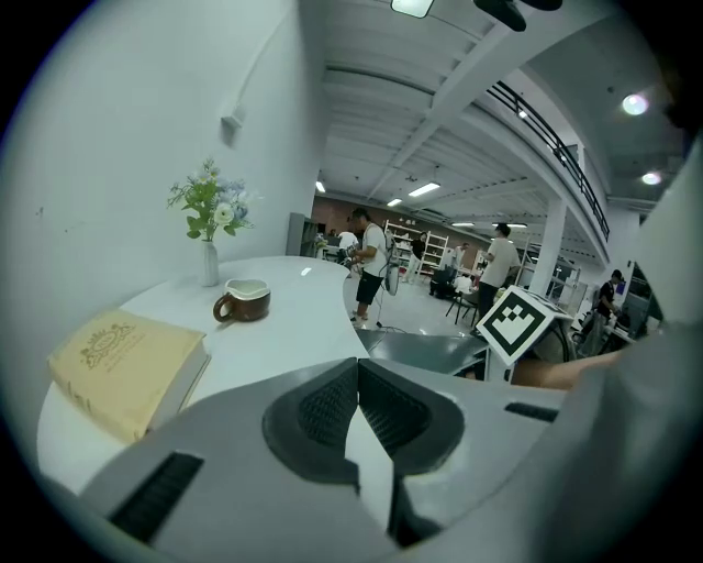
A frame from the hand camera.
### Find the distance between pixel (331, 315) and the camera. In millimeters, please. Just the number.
408

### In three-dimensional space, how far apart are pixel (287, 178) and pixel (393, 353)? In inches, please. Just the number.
67.0

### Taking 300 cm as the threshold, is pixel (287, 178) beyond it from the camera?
No.

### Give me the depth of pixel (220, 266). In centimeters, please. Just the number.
54.5

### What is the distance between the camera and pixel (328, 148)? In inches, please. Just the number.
108.3

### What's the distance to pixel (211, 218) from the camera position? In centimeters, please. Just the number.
28.9

